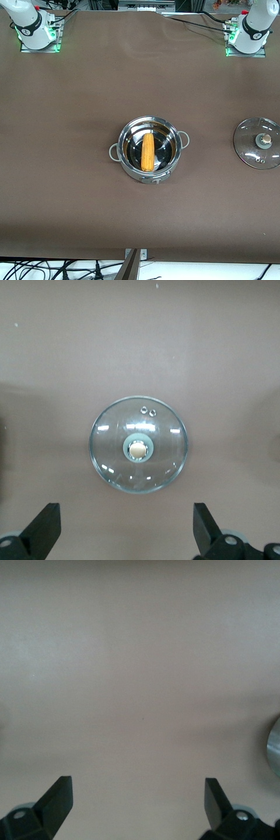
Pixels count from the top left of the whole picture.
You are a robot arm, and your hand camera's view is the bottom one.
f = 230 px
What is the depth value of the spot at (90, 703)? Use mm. It's about 549 mm away.
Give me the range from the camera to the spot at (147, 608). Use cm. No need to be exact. Somewhere near 51 cm.
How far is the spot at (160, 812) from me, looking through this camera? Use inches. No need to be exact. The depth is 23 in.
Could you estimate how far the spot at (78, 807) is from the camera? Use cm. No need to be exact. It's about 59 cm away.
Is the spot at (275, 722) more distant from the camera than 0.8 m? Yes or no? No.
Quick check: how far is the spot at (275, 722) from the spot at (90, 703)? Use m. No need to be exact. approx 0.46 m
